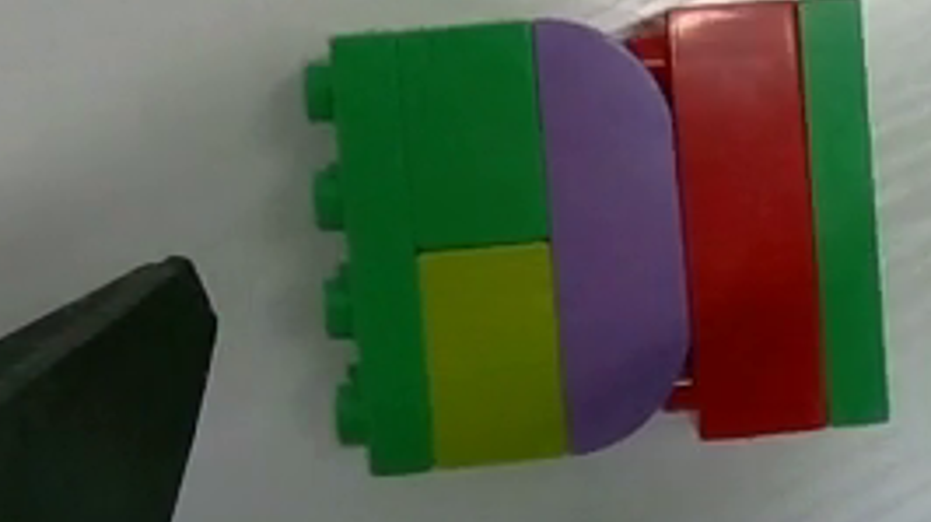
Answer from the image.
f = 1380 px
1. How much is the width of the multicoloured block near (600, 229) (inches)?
3.0 inches
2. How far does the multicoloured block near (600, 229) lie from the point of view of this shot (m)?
0.196 metres
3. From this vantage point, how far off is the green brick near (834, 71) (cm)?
19.9 centimetres
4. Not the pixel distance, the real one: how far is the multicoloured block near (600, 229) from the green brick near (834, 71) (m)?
0.041 metres
